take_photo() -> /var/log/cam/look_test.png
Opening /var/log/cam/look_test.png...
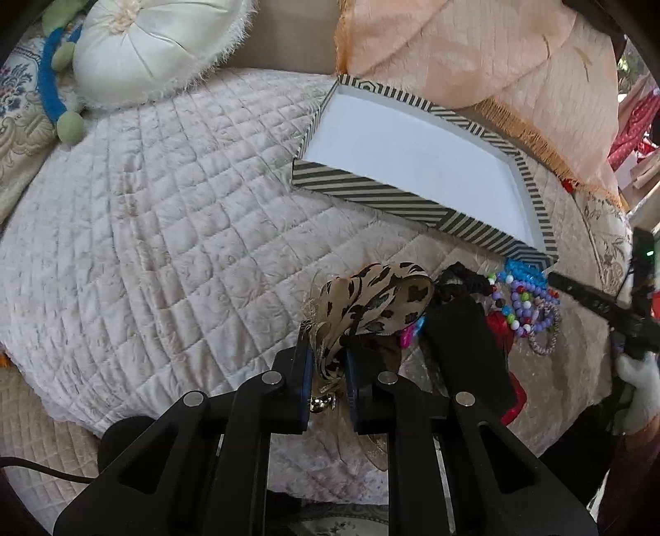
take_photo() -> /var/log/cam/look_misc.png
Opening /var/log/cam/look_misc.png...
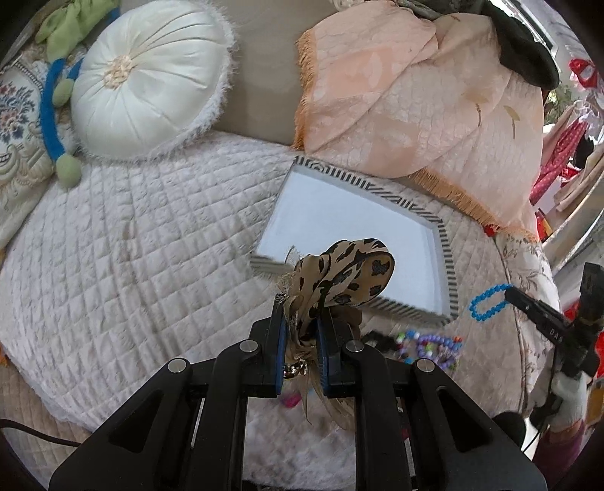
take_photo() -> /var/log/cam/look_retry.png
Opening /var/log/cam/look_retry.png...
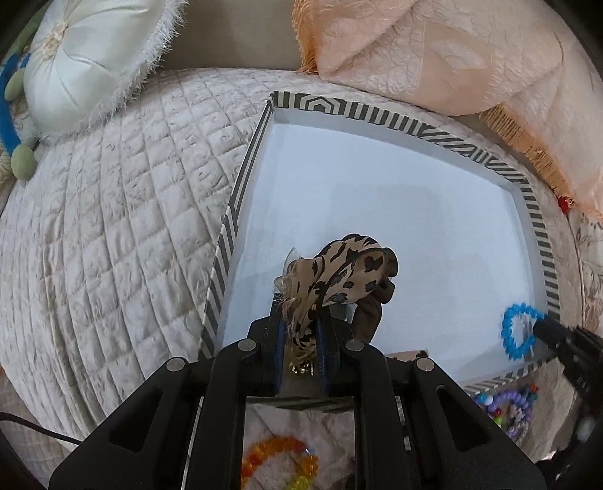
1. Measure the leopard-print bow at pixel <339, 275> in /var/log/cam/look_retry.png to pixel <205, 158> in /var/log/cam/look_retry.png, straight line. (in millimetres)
158
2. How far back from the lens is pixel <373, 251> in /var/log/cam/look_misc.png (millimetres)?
100
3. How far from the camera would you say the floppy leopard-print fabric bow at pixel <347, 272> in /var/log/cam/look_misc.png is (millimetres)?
102
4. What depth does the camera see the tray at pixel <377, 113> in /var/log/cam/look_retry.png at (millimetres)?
178
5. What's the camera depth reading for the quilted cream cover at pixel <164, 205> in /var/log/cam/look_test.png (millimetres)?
204
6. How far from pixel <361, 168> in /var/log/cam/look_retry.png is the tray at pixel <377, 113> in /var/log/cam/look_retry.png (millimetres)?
57
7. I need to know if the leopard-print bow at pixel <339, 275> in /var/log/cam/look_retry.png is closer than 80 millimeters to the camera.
No
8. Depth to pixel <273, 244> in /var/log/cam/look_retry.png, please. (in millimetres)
154
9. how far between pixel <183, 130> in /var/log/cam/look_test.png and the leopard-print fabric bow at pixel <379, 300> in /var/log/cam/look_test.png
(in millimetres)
321
